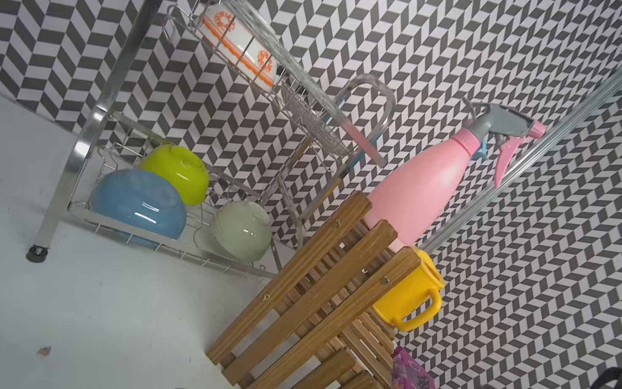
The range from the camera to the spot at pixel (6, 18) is 18 inches.
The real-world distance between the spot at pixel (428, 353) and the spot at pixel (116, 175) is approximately 35 inches.
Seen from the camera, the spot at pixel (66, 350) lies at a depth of 11 inches.
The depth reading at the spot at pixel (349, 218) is 11 inches.
